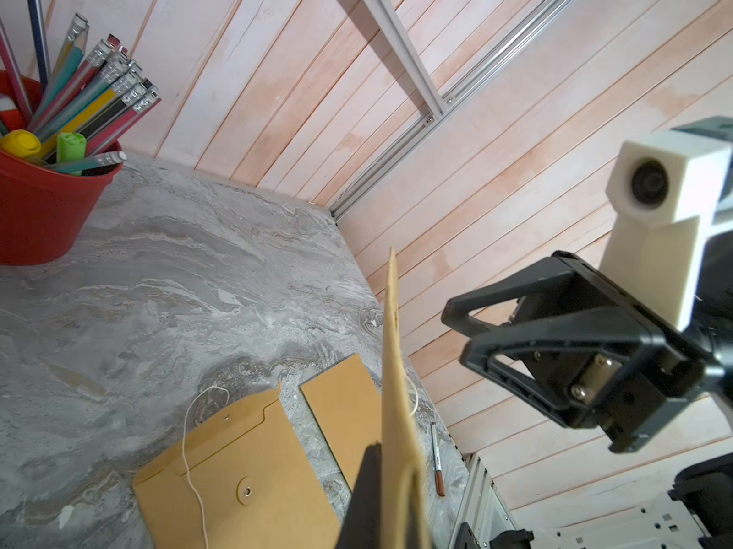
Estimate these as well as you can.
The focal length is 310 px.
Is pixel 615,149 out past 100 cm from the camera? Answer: no
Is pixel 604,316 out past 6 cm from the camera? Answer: yes
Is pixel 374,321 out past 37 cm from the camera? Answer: yes
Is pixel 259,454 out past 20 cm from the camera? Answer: yes
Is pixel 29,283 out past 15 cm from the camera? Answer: yes
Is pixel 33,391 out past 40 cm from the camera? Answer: no
